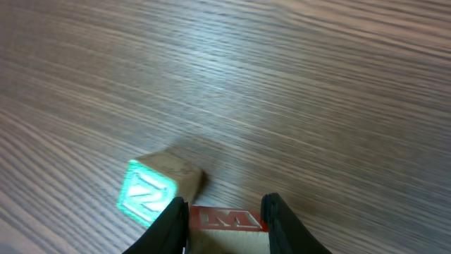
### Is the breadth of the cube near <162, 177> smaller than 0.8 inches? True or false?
False

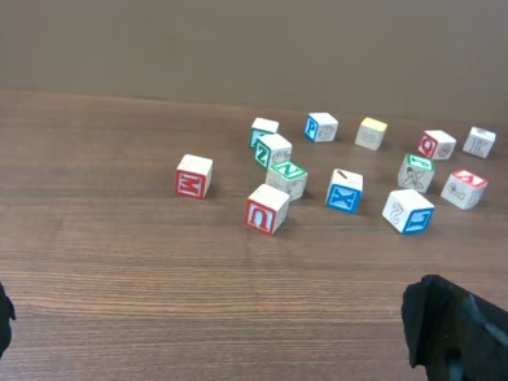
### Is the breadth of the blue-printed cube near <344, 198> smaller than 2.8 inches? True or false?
True

